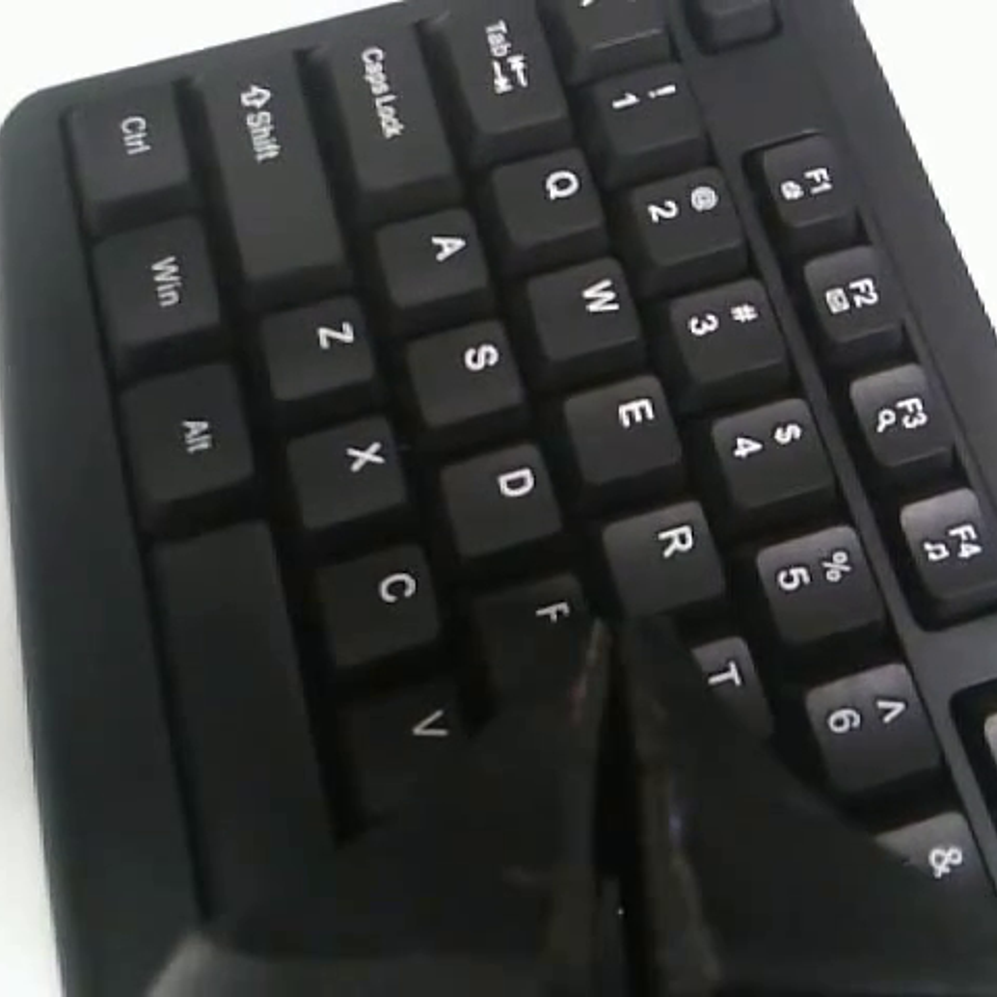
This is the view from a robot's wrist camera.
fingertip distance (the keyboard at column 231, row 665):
0.052 m.
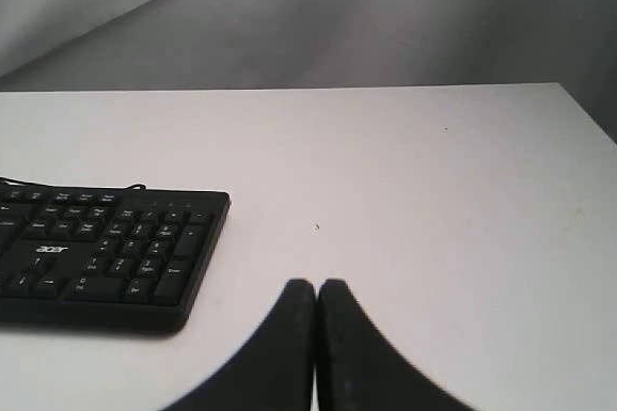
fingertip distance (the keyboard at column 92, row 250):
0.303 m.
